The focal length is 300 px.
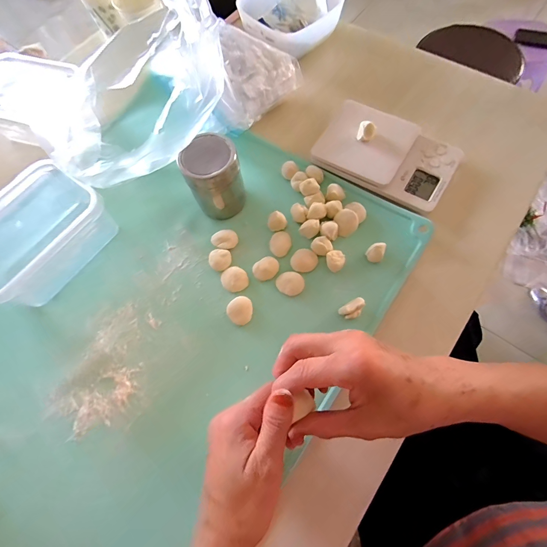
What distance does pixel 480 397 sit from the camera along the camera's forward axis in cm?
23.8

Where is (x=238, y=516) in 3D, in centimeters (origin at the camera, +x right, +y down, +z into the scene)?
(-2.4, 16.6, 20.7)

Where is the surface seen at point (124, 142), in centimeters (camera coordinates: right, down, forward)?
(-26.2, -23.0, 53.1)

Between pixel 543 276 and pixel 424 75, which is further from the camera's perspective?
pixel 543 276

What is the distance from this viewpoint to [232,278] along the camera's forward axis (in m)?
0.371

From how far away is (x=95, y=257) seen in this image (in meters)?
0.405

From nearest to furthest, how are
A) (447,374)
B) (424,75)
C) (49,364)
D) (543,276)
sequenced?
(447,374) < (49,364) < (424,75) < (543,276)

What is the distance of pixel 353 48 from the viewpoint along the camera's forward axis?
54.9cm

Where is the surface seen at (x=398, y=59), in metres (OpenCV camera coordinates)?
(0.220, -0.378, 0.533)

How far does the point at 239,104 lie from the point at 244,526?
45.9cm

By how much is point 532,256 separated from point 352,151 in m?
1.244

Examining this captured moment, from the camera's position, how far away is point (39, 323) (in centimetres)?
38.0

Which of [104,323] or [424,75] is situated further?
[424,75]

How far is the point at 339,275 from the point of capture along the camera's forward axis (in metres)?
0.375

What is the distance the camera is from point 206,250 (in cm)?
39.9

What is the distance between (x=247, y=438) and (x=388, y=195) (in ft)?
1.084

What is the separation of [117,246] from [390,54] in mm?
560

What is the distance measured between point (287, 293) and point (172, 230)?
18.2 centimetres

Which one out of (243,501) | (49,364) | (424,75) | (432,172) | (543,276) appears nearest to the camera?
(243,501)

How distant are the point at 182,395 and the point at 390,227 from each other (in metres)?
0.324

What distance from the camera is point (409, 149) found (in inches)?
16.15

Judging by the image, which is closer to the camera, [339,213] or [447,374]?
[447,374]

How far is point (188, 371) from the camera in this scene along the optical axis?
34.8 centimetres
